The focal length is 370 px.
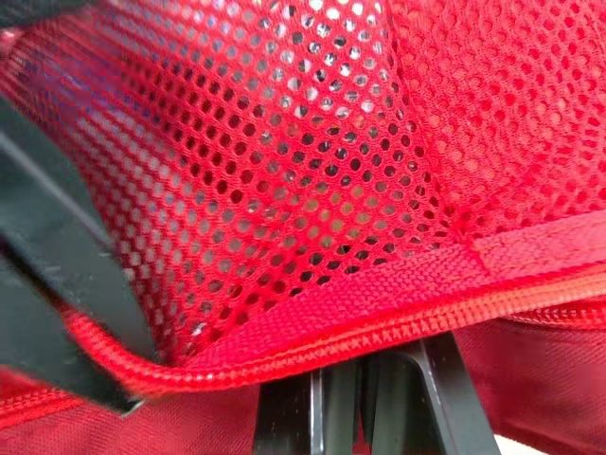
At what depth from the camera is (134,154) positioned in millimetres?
84

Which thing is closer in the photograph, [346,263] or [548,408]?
[346,263]

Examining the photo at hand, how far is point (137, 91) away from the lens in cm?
8.7

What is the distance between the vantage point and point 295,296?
0.07 m

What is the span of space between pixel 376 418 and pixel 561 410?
7.3 cm

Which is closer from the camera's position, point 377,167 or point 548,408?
point 377,167

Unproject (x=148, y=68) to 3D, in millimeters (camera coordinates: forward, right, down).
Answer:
(84, -36, -37)

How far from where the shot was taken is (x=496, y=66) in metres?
0.08

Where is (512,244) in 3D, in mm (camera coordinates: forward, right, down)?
(61, 35, 3)

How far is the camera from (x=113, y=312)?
2.39 inches

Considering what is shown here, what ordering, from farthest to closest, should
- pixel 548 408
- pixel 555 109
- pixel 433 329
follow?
1. pixel 548 408
2. pixel 555 109
3. pixel 433 329

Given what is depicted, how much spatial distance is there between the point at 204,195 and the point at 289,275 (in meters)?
0.02

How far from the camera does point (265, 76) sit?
0.07 m

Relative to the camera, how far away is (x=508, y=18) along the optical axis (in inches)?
3.04

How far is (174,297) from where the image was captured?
72mm

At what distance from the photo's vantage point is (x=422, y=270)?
60 millimetres

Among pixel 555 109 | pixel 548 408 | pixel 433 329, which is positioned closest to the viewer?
pixel 433 329

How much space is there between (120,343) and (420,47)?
7.9 centimetres

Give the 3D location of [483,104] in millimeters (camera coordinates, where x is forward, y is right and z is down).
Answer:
(75, 37, -26)

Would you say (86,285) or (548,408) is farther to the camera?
(548,408)

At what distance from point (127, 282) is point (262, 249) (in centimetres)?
2.4

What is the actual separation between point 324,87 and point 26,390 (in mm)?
94

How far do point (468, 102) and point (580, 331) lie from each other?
0.06 metres
